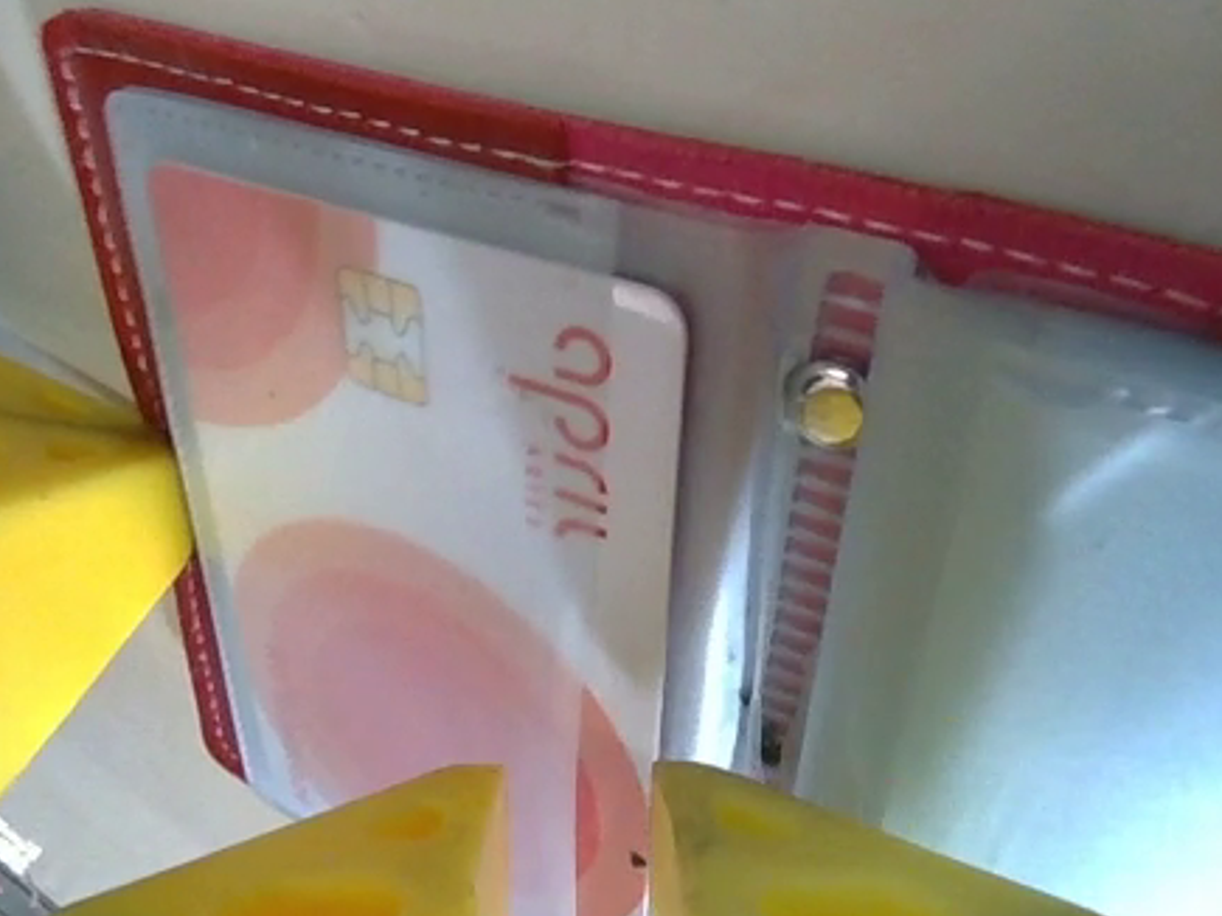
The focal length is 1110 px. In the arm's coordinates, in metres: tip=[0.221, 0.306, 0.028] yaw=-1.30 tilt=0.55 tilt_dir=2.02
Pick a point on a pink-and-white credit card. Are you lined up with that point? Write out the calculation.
Pink-and-white credit card: pixel (425, 504)
Where the gripper would land: (650, 723)
Gap right in the picture ≈ -0.025 m
Gap up in the picture ≈ 0.016 m
Picture right, in the arm's axes = (cos(yaw), sin(yaw)) = (cos(-1.30), sin(-1.30)) = (0.267, -0.964)
Picture up, in the arm's axes = (-sin(yaw), cos(yaw)) = (0.964, 0.267)
Move = gap right × picture right + gap up × picture up = -0.025 × (0.267, -0.964) + 0.016 × (0.964, 0.267) = (0.009, 0.028) m
Goal = tip + move = (0.221, 0.306) + (0.009, 0.028) = (0.230, 0.334) m
Length of the move = √(0.009² + 0.028²) = 0.029 m
Lined up (within 0.02 m)? 0.029 ≥ 0.02, so no
